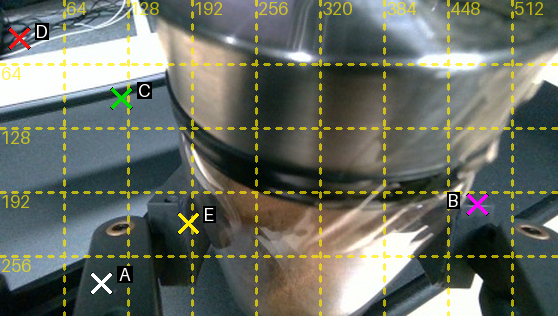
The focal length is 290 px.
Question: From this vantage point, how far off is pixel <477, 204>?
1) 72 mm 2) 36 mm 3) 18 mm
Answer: 1

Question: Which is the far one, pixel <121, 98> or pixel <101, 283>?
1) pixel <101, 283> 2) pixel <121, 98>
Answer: 2

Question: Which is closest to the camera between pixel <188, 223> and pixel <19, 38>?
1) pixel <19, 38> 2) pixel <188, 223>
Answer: 2

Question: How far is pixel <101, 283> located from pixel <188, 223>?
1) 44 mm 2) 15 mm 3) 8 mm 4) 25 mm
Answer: 4

